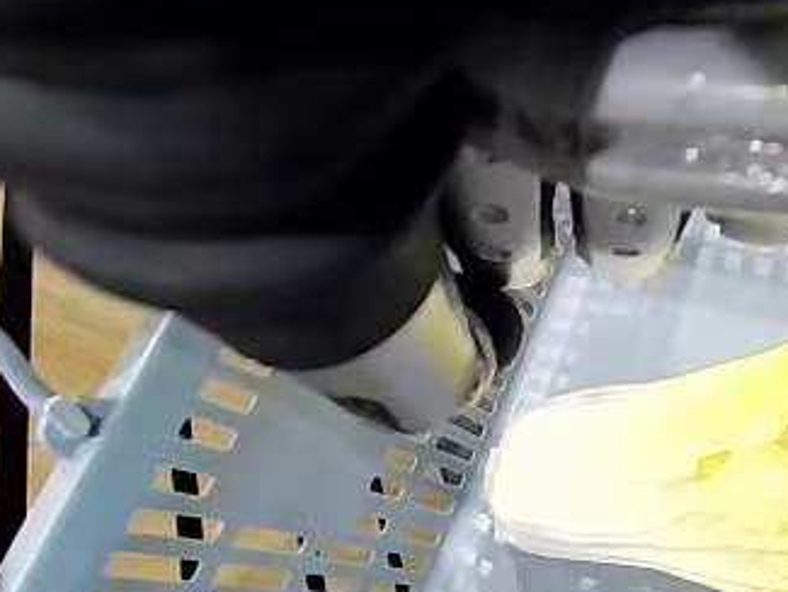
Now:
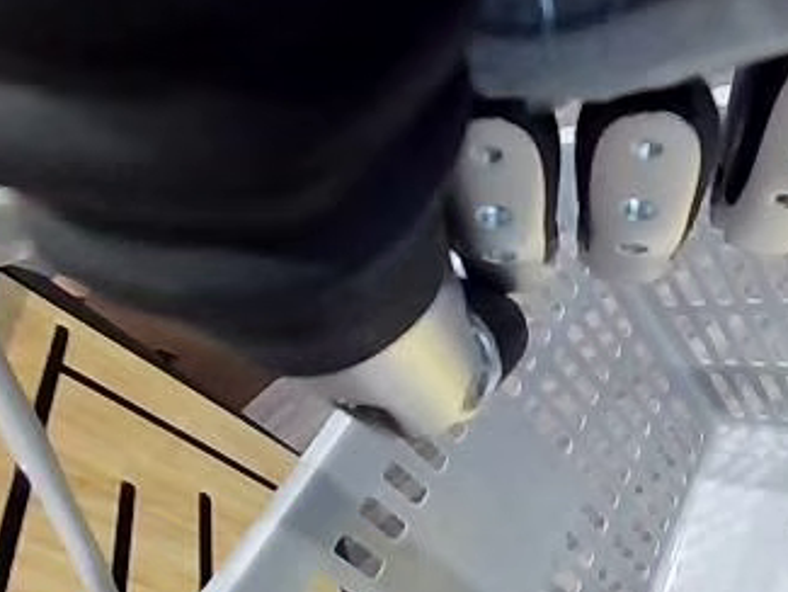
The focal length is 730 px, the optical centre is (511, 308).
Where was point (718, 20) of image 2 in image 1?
moved
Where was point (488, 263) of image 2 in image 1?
on the gripper
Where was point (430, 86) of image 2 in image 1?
on the gripper
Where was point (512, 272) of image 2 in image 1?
on the gripper
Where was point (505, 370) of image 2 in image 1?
on the gripper
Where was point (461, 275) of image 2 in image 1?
on the gripper
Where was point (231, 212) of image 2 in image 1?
on the gripper
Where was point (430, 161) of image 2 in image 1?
on the gripper
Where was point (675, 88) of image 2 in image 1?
on the gripper
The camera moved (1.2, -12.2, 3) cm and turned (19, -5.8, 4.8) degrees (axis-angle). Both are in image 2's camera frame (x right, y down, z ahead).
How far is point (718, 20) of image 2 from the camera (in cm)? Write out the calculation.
In image 1: it moved, so can't triangulate
Depth by eye ≈ 6.2 cm
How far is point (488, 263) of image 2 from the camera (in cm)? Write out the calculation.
In image 1: it moves with the camera, so can't triangulate
Depth by eye ≈ 10.5 cm
